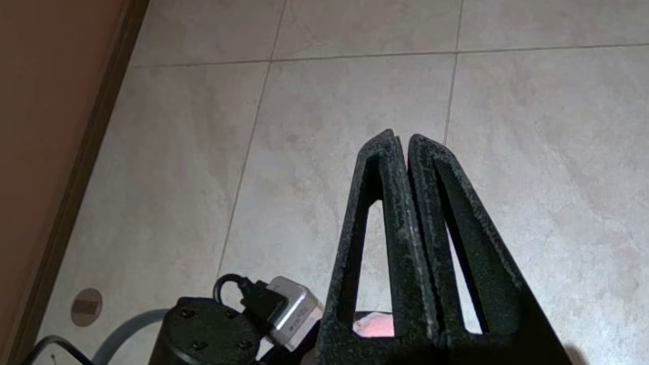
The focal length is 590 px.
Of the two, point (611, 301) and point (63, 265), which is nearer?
point (611, 301)

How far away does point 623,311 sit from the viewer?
0.619 meters

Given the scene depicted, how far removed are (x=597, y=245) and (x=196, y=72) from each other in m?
0.644

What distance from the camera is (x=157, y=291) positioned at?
0.839 meters

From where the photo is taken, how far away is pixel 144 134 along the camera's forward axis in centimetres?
94.8

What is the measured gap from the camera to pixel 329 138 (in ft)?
2.642

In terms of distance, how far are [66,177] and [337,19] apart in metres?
0.488

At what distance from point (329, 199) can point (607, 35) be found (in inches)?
16.13

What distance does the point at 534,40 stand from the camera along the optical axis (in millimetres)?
736

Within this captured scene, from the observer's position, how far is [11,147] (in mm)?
857

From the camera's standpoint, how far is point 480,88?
0.744m

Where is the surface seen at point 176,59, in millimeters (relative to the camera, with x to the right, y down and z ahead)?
(-242, -202, 975)

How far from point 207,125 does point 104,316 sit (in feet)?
1.031

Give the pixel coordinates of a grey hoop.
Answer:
[120, 328]

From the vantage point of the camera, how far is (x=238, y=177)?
844mm

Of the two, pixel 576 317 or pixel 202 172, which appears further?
pixel 202 172

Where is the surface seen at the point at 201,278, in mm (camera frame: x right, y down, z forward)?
(-168, 132, 817)

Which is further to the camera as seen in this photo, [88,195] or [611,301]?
[88,195]
